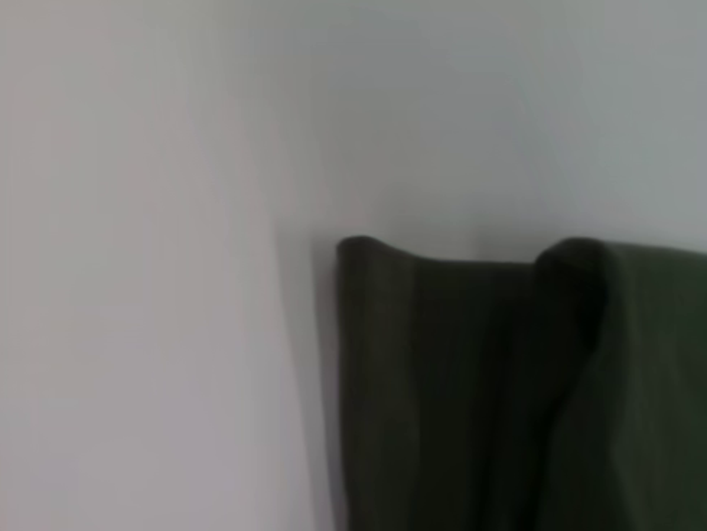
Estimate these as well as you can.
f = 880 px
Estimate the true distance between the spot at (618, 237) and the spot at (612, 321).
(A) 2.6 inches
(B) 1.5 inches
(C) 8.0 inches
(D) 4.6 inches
(A) 2.6 inches
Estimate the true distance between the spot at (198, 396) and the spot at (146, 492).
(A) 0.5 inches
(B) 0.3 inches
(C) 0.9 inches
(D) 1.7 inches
(C) 0.9 inches
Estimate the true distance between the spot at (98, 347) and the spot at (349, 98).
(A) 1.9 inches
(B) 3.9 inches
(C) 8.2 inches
(B) 3.9 inches
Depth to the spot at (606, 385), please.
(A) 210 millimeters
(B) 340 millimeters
(A) 210 millimeters
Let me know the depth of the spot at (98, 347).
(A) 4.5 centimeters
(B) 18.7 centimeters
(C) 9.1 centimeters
(B) 18.7 centimeters
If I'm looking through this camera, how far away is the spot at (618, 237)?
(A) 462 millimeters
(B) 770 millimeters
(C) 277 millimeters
(C) 277 millimeters
